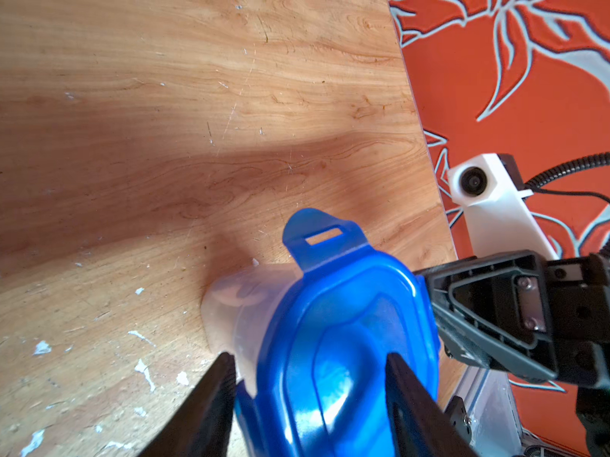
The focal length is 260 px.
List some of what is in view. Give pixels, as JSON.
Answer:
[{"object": "blue lid", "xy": [339, 317]}]

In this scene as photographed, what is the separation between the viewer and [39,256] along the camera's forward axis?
15.2 centimetres

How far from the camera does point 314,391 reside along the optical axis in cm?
8.4

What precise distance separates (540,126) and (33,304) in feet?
2.037

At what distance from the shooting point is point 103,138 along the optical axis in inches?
6.87

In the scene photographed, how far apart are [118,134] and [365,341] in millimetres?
200

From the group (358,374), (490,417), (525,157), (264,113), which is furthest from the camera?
(490,417)

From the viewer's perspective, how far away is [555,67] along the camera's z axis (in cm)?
36.7

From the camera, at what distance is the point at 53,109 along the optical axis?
0.528ft

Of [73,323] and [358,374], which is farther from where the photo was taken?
[73,323]

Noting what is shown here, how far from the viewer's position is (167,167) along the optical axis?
0.196 meters

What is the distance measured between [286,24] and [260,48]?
0.055 m

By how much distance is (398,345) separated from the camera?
0.346 feet

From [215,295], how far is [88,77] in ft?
0.530

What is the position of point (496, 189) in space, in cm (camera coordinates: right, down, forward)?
(14.1, -2.7, 18.3)

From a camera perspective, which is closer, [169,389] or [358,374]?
[358,374]

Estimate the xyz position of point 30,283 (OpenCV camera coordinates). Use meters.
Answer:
(-0.153, 0.029, 0.148)

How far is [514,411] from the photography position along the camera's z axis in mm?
546
